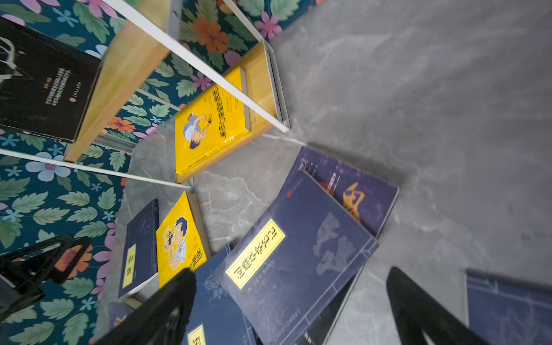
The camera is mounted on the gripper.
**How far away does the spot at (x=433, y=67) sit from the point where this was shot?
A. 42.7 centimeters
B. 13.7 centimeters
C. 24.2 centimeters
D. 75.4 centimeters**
C

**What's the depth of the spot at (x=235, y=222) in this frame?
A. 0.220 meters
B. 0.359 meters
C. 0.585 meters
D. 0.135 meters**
B

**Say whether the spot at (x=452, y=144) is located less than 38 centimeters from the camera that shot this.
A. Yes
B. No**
A

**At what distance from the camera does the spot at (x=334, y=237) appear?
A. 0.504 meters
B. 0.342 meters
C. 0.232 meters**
C

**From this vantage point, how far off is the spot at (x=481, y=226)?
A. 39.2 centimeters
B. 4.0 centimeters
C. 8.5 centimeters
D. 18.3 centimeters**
D

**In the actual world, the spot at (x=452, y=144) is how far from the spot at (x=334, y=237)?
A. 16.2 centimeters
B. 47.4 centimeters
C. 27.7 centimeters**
A

